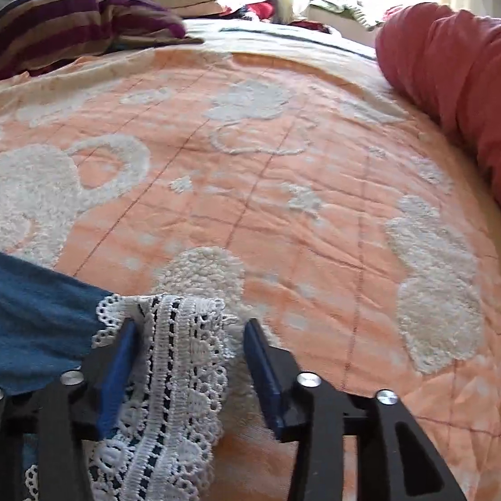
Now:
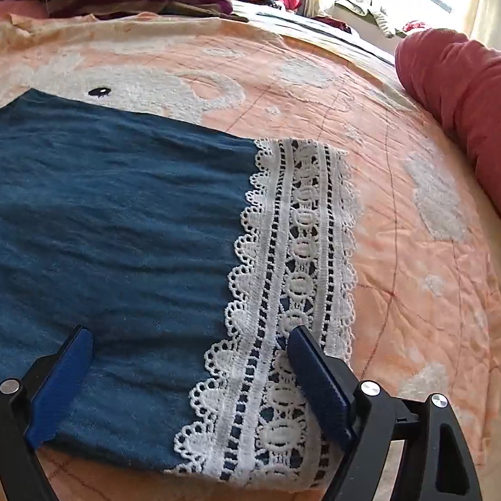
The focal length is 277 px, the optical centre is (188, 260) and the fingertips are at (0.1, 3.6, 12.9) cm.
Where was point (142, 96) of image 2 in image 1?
[20, 203]
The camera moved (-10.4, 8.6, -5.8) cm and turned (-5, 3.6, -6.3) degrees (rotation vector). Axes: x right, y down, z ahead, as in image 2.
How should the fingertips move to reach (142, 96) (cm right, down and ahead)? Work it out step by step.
In image 1: (20, 203)
Lens distortion: too large to triangulate
Depth: about 24.8 cm
Right of the camera: about -4.7 cm
Down from the camera: about -17.0 cm
From the fingertips = (right, down, depth) - fingertips = (-4.7, -17.0, 24.8) - (0.1, 3.6, 12.9) = (-4.8, -20.6, 11.9) cm
Between the fingers? no
